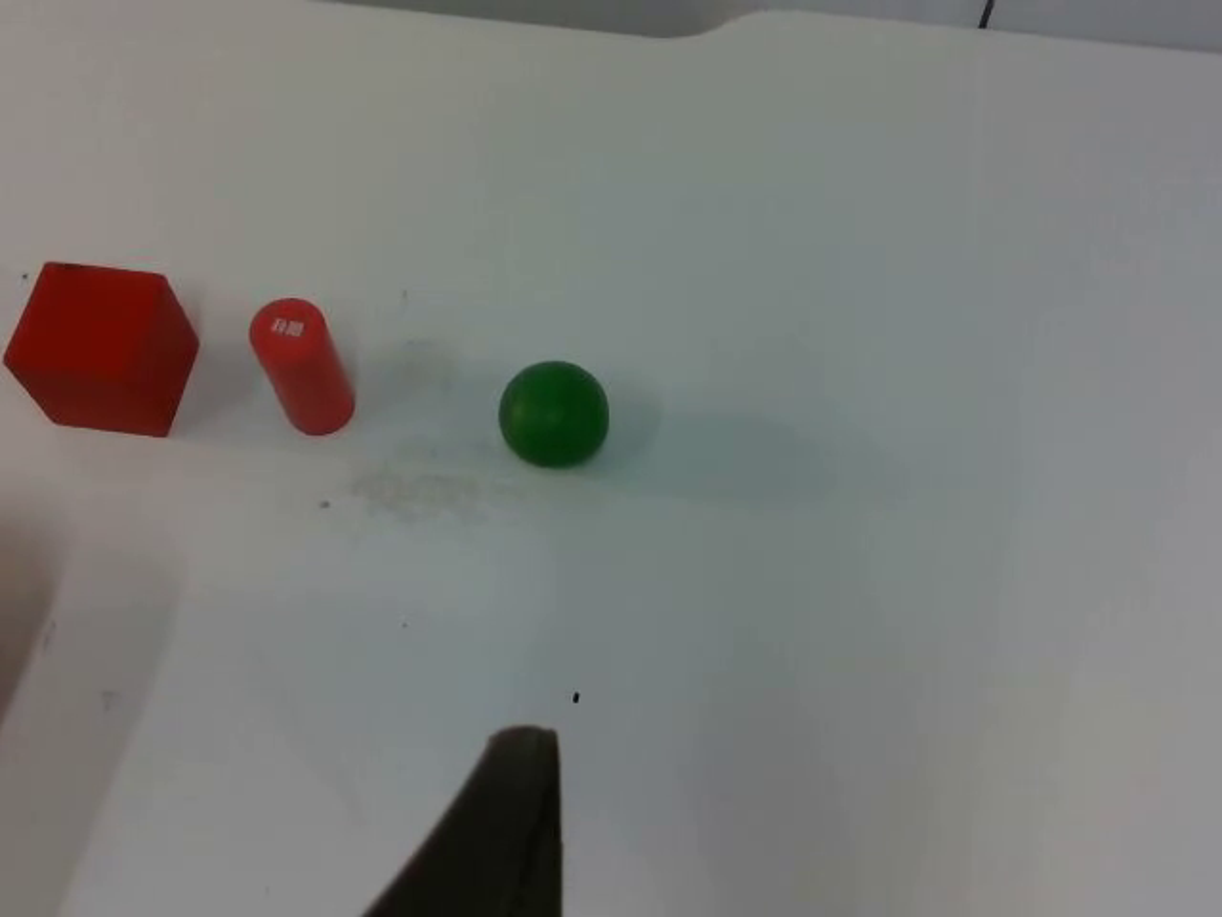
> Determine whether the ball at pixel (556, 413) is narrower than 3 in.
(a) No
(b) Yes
b
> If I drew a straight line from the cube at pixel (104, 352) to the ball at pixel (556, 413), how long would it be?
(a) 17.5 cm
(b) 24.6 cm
a
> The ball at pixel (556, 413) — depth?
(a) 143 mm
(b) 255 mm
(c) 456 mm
c
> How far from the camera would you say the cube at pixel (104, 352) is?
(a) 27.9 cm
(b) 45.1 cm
b
